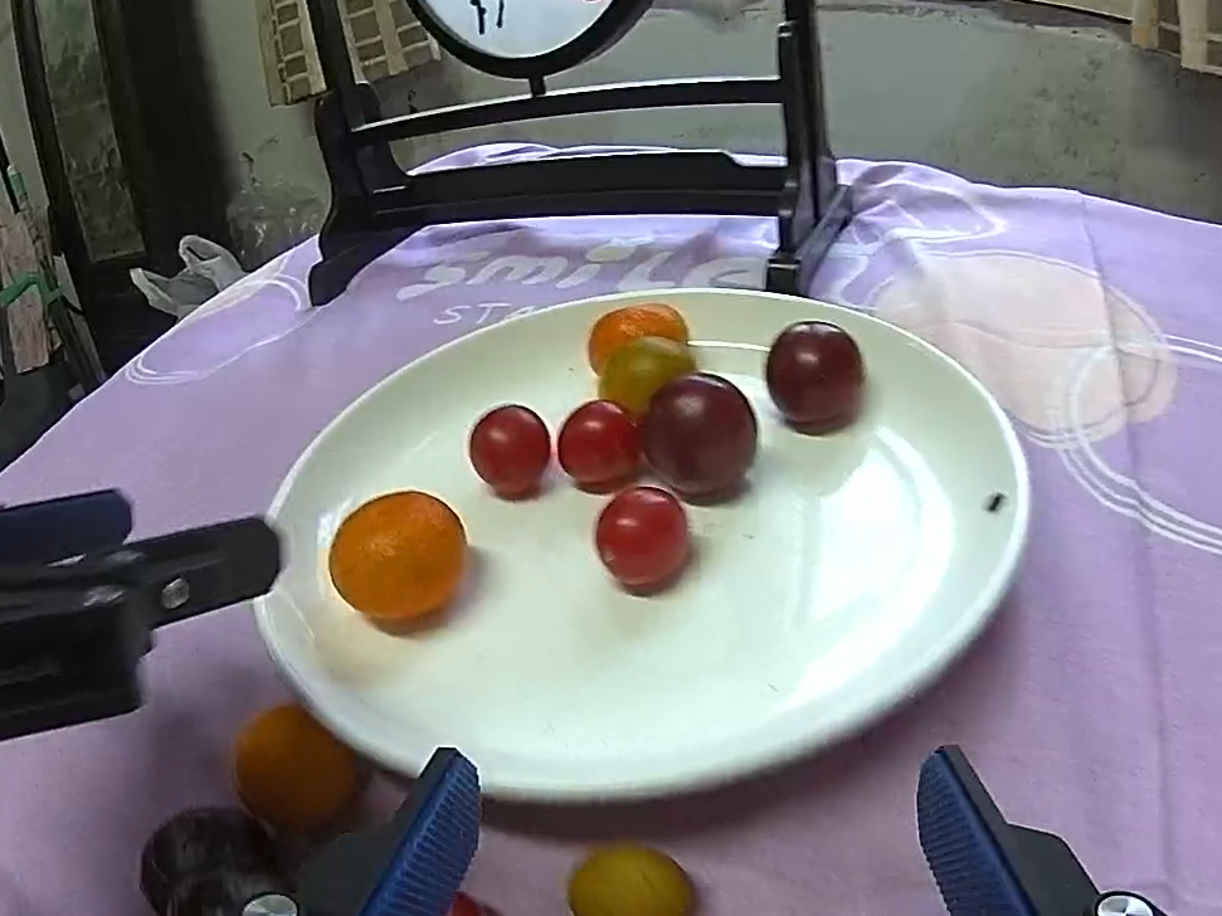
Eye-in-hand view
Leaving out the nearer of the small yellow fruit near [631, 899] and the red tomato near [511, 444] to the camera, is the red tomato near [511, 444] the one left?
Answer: Yes
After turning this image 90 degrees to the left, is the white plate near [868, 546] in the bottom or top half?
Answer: Top
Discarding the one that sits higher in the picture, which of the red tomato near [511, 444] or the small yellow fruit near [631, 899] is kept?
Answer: The small yellow fruit
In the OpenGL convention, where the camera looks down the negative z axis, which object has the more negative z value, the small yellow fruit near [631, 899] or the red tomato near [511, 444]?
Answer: The red tomato
